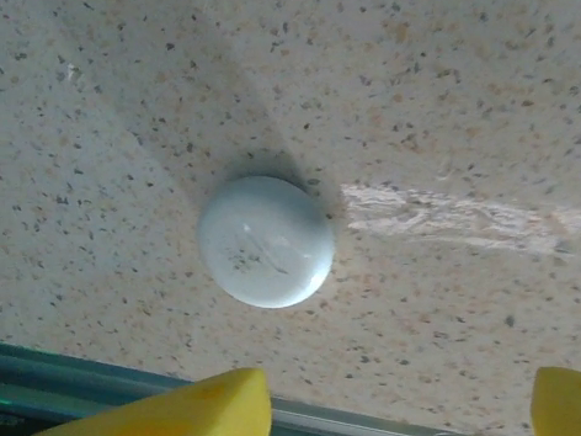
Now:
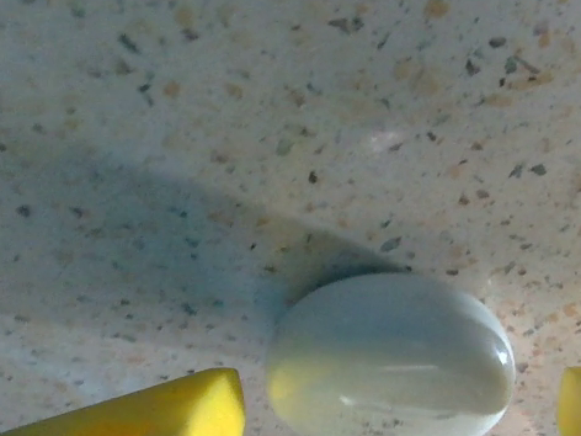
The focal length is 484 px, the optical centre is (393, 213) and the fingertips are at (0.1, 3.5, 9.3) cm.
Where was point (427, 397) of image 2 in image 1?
[282, 253]
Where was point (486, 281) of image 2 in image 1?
[340, 232]
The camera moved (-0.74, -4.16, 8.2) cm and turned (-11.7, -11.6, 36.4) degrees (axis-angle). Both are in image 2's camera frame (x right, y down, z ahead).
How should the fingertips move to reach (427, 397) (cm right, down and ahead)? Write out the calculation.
Same point in image 1: (282, 253)
Lens distortion: small
Corrected for the turn = (282, 253) rotated by (11.7, 11.6, -36.4) degrees = (390, 187)
Shift in y = 187 − 397 = -210 px
Pixels from centre = 187 − 213 = -26 px
Depth = (focal length × move down − pixels from centre × move ahead) / shift = (484 × (-4.16) − (-26) × 8.2) / (-210) = (-2013.44 − (-213.2)) / (-210) = -1800.24 / (-210) = 8.6 cm
Right of the camera = (x − centre x) × depth / focal length = (427 − 393) × 8.6 / 484 = 0.6 cm
Down from the camera = (y − centre y) × depth / focal length = (397 − 213) × 8.6 / 484 = 3.3 cm
Offset = (right, down, depth) − fingertips = (0.6, 3.3, 8.6) − (0.1, 3.5, 9.3) = (0.5, -0.2, -0.7) cm
Would the fingertips close on that exact spot? yes
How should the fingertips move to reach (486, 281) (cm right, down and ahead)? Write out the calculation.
Same point in image 1: (340, 232)
Lens distortion: small
Corrected for the turn = (340, 232) rotated by (11.7, 11.6, -36.4) degrees = (423, 136)
Shift in y = 136 − 281 = -145 px
Pixels from centre = 136 − 213 = -77 px
Depth = (focal length × move down − pixels from centre × move ahead) / shift = (484 × (-4.16) − (-77) × 8.2) / (-145) = (-2013.44 − (-631.4)) / (-145) = -1382.04 / (-145) = 9.5 cm
Right of the camera = (x − centre x) × depth / focal length = (486 − 393) × 9.5 / 484 = 1.8 cm
Down from the camera = (y − centre y) × depth / focal length = (281 − 213) × 9.5 / 484 = 1.3 cm
Offset = (right, down, depth) − fingertips = (1.8, 1.3, 9.5) − (0.1, 3.5, 9.3) = (1.7, -2.2, 0.2) cm
Would the fingertips close on that exact spot? maybe
